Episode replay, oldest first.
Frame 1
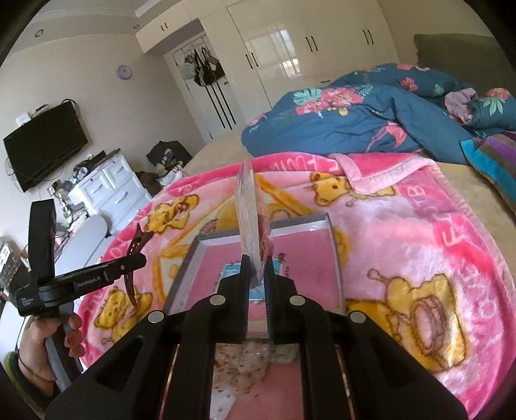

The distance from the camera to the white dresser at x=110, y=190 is 1222 mm.
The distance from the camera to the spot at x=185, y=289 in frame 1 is 369 mm.
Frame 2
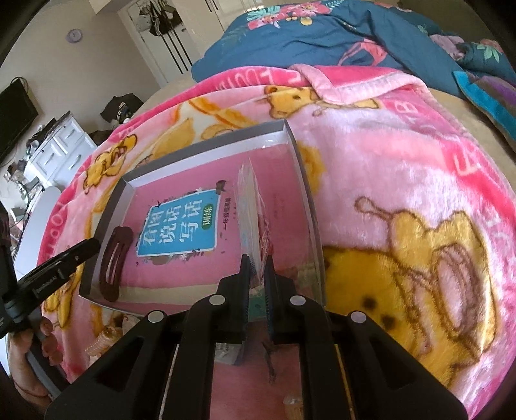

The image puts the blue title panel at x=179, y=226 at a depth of 228 mm.
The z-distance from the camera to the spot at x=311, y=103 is 289 mm.
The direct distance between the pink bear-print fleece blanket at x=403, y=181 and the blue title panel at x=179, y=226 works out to 263 mm.
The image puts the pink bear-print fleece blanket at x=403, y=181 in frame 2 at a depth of 168 mm.
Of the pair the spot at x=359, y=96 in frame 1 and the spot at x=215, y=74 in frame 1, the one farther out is the spot at x=215, y=74 in frame 1.
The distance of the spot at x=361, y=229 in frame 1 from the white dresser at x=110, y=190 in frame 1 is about 1610 mm.
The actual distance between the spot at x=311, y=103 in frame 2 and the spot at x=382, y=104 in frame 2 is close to 132 mm.
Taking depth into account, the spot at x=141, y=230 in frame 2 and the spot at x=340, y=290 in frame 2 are 262 mm apart.
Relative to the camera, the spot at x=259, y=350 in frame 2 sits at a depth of 130 mm.
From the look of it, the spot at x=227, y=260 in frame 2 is 186 mm from the camera.
